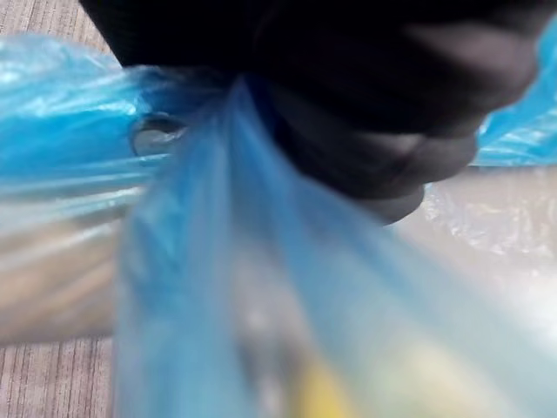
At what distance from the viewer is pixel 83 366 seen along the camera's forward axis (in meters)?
0.48

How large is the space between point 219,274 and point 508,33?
118 mm

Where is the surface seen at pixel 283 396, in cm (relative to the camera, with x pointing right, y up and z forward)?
(-0.1, -9.2, 13.6)

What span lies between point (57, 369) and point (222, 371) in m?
0.53

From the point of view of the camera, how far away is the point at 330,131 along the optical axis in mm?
74

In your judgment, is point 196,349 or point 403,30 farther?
point 196,349

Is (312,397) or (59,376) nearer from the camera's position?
(312,397)

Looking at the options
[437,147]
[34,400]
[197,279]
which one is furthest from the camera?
[34,400]

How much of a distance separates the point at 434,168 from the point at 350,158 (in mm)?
23

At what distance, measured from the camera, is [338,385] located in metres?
0.14

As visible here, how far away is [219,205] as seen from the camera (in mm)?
103

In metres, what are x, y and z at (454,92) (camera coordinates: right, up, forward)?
(0.040, 0.029, 0.062)

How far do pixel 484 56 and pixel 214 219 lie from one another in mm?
108

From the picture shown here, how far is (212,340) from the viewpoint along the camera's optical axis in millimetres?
122

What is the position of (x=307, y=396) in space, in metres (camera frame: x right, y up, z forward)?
(0.012, -0.091, 0.134)

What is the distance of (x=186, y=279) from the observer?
111 millimetres

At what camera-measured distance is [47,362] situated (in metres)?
0.45

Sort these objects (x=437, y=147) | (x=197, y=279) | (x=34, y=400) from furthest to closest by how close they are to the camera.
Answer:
(x=34, y=400), (x=197, y=279), (x=437, y=147)

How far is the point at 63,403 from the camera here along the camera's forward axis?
0.45 metres

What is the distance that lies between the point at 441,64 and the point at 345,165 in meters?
0.04

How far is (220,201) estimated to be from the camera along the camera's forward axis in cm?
9.7

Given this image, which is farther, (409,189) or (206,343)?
(206,343)

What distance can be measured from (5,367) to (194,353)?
53.8cm
